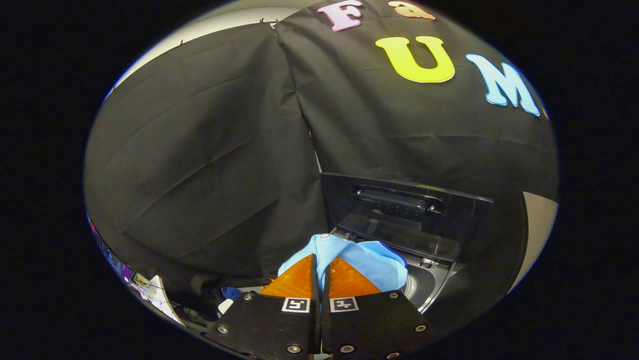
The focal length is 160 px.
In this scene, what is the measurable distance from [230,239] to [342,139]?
0.816 metres

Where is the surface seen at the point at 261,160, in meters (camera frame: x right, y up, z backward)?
(-0.273, 0.134, -0.678)

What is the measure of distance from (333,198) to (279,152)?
0.432 m

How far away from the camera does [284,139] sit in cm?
70.1

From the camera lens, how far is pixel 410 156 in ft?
2.211

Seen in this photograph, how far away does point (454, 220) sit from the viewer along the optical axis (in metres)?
0.216

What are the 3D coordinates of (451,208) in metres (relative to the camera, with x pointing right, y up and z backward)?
(0.210, -0.041, -0.208)

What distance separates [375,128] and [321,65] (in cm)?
43.9

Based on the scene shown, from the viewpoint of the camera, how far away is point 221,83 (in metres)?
0.442

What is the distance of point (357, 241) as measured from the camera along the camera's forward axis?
427 millimetres

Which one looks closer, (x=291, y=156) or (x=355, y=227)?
(x=355, y=227)

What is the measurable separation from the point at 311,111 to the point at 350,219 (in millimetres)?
594

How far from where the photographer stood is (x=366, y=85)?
0.571 metres

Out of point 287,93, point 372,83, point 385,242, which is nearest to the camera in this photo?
point 385,242

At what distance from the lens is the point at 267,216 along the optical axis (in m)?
0.800

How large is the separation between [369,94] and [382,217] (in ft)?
1.978

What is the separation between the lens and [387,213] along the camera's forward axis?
31.8 centimetres

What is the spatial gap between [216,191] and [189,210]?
0.568 ft

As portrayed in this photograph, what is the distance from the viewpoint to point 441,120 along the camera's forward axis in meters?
0.501

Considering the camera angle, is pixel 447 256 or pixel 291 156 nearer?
pixel 447 256

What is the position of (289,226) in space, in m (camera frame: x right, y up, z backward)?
(-0.193, -0.257, -0.879)

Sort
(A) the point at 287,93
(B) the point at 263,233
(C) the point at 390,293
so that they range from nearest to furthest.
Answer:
(C) the point at 390,293, (A) the point at 287,93, (B) the point at 263,233

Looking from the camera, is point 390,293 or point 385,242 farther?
point 385,242
